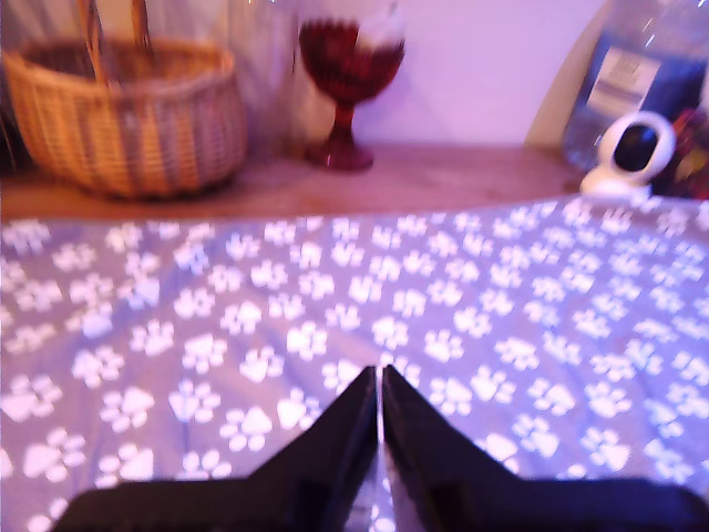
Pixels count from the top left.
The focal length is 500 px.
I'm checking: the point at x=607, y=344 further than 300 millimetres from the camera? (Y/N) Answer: Y
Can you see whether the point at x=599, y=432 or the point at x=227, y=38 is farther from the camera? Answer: the point at x=227, y=38
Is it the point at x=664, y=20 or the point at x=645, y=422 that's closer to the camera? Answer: the point at x=645, y=422
